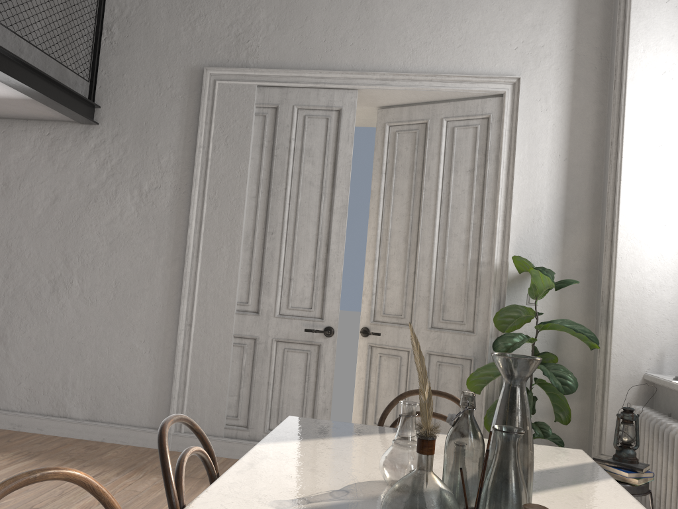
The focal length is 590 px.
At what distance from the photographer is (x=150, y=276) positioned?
4.53 m

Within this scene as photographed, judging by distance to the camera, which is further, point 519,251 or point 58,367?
point 58,367

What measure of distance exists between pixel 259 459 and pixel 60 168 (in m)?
3.85

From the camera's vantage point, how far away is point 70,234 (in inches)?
183

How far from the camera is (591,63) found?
13.8ft

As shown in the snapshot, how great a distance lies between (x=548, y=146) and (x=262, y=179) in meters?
2.12

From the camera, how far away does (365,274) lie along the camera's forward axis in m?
4.72

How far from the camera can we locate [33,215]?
15.4 ft

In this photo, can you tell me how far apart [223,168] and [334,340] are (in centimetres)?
156

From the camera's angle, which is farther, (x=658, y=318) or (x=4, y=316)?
(x=4, y=316)

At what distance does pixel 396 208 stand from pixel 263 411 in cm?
186

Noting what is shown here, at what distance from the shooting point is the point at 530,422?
134 centimetres

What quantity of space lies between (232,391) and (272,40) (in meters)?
2.70

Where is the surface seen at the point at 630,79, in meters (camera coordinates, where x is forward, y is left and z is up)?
(3.79, -1.88, 1.16)

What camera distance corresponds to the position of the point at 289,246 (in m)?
4.44

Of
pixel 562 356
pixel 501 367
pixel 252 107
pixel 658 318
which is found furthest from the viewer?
pixel 252 107

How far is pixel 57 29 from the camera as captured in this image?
4791 mm

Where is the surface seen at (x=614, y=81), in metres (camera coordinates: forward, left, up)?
(3.91, -1.84, 1.19)

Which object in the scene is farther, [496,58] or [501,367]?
[496,58]

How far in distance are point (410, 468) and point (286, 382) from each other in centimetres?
296

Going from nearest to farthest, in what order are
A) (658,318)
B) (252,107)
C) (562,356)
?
(658,318), (562,356), (252,107)

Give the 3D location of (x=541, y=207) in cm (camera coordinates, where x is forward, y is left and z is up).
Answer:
(417, -144, 37)

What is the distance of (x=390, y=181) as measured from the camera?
4.70 m
